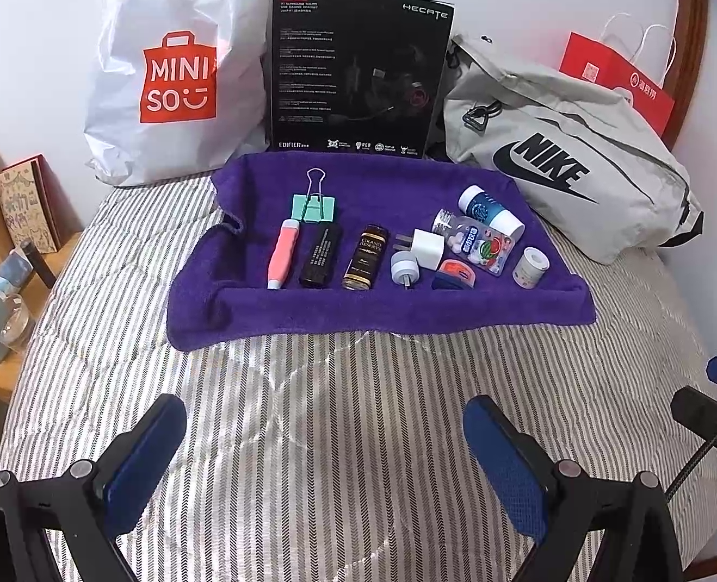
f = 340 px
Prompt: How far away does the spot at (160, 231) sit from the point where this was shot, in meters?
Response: 0.305 meters.

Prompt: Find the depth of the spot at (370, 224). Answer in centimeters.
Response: 31.9 centimeters.

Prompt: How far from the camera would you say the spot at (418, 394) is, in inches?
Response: 9.1 inches.

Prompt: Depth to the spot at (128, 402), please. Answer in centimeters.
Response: 19.1 centimeters.

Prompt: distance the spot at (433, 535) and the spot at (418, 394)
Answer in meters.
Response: 0.102 meters.

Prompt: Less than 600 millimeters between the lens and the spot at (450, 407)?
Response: Yes.

